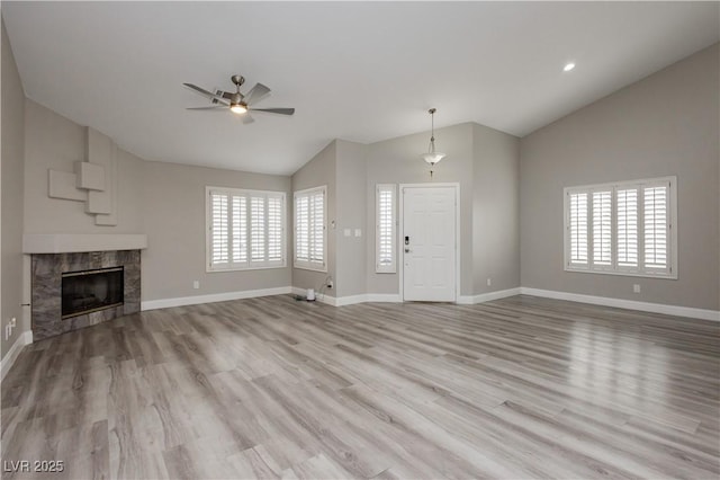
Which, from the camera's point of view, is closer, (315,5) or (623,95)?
(315,5)

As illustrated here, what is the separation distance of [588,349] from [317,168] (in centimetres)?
511

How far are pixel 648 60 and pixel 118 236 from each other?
8324 millimetres

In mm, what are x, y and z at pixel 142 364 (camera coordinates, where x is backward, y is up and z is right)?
(-3281, -1229, -2152)

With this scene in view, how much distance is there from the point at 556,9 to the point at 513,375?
12.1 ft

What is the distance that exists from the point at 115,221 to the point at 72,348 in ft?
6.97

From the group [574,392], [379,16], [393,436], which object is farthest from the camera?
[379,16]

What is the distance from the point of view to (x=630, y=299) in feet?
18.4

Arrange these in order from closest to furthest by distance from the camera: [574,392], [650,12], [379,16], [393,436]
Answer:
1. [393,436]
2. [574,392]
3. [379,16]
4. [650,12]

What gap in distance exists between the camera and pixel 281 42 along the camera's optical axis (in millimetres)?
3348

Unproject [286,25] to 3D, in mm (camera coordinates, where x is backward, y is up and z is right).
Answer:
(-3135, 2024, -696)

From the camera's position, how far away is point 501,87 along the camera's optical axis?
4.80 m

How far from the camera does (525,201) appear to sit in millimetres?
6906

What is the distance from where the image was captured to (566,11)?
3.50 metres

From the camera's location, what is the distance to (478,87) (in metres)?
4.69

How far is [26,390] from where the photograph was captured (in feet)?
8.87

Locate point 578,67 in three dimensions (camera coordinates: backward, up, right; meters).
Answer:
(-4.66, 2.43, 3.07)

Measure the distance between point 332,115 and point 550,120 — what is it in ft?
14.2

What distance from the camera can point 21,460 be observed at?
1.86 m

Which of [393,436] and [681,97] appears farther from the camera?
[681,97]

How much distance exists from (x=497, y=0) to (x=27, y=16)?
163 inches

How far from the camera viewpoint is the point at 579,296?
617cm

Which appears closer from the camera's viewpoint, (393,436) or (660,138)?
(393,436)
